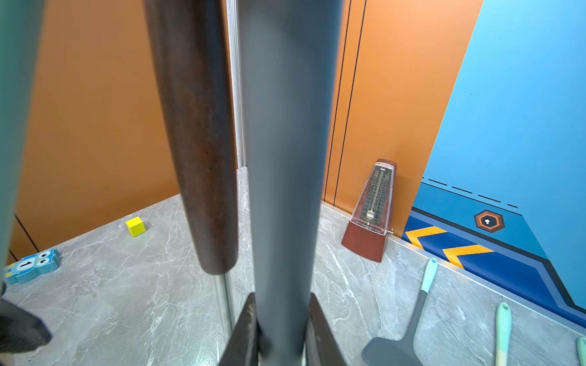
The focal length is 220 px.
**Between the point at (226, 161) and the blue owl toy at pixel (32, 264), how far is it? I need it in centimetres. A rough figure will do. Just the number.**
62

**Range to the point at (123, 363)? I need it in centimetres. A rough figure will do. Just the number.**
31

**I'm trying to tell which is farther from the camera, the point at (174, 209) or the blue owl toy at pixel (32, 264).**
point at (174, 209)

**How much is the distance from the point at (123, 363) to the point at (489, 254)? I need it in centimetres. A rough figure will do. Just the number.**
70

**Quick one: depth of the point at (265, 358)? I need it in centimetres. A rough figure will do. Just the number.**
8

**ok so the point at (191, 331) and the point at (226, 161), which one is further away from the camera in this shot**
point at (191, 331)

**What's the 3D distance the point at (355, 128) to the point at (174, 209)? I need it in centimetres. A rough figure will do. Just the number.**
54

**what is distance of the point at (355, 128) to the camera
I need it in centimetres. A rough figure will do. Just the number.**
58

